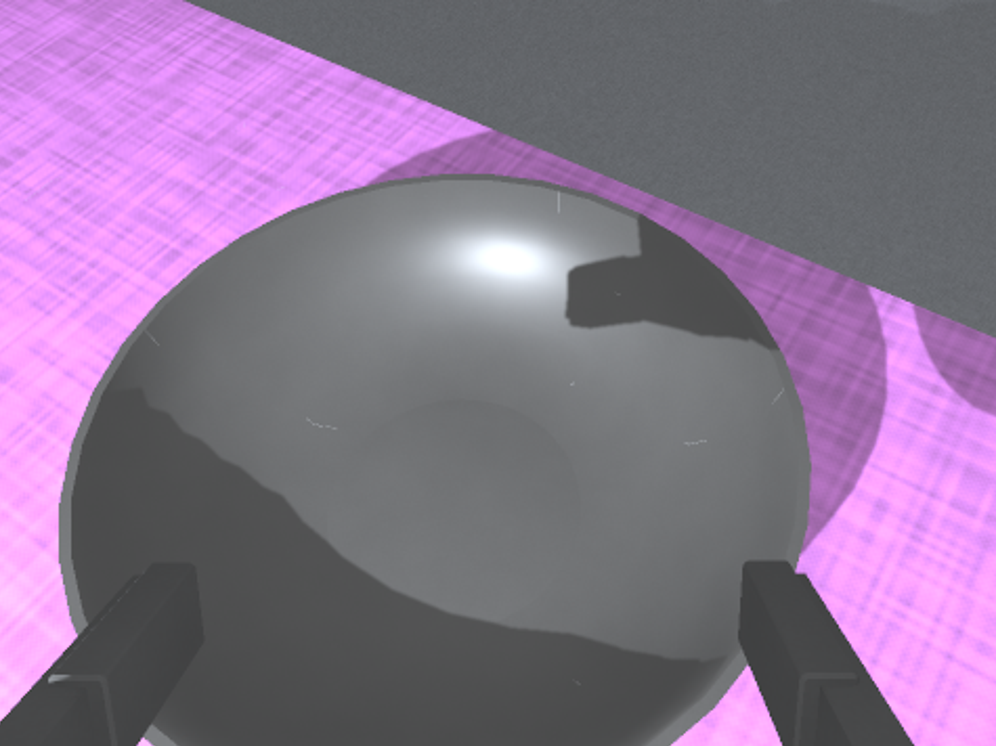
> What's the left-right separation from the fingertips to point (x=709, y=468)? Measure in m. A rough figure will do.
right by 0.06 m
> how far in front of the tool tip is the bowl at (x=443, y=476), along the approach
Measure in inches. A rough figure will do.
5 in
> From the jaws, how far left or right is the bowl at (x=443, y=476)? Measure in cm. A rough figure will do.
left by 2 cm
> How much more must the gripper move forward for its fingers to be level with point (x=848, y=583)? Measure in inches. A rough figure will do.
4 in
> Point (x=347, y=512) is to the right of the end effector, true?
no
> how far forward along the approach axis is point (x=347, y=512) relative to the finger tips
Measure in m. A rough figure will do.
0.12 m
